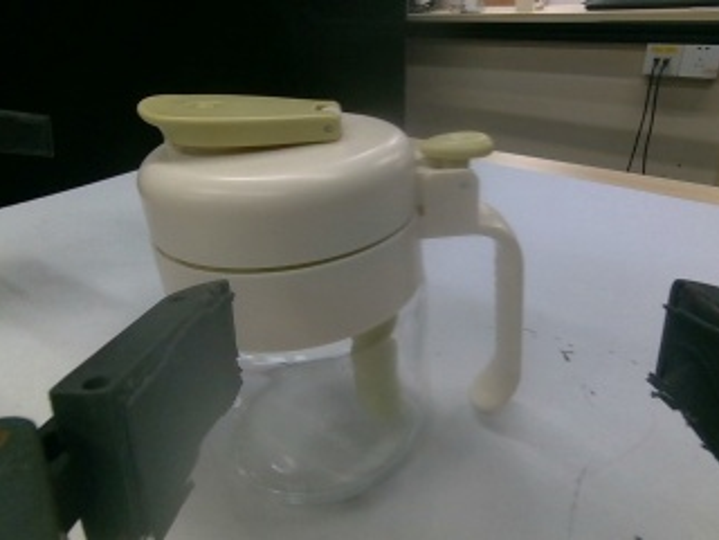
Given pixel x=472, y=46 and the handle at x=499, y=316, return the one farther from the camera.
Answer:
Pixel x=472, y=46.
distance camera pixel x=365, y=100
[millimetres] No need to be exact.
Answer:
About 1198 millimetres.
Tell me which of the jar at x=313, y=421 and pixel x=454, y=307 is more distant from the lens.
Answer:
Pixel x=454, y=307.
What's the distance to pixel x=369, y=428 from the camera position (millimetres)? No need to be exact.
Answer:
About 195 millimetres.
